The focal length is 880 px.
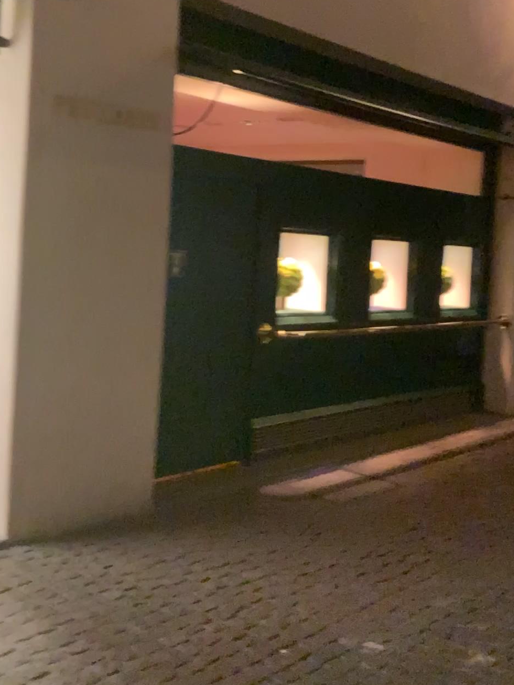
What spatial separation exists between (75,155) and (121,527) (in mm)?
2042

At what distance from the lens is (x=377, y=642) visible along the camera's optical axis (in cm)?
376

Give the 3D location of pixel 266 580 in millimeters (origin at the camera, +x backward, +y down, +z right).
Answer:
(-4375, 1139, 46)

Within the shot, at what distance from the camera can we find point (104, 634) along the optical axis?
3.74 m

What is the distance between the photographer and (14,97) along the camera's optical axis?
4.54m

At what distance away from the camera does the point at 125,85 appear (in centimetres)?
490

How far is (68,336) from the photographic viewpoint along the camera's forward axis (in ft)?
15.8

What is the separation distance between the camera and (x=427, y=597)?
4.24 m

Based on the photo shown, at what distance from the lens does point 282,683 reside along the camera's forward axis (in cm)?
342

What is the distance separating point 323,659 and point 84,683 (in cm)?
93

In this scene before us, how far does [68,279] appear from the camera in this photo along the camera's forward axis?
477cm

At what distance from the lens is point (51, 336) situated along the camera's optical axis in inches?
187

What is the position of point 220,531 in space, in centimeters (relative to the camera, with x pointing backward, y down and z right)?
(-503, 104, -20)

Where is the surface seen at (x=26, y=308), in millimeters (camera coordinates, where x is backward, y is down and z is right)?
(-4637, -182, -1193)
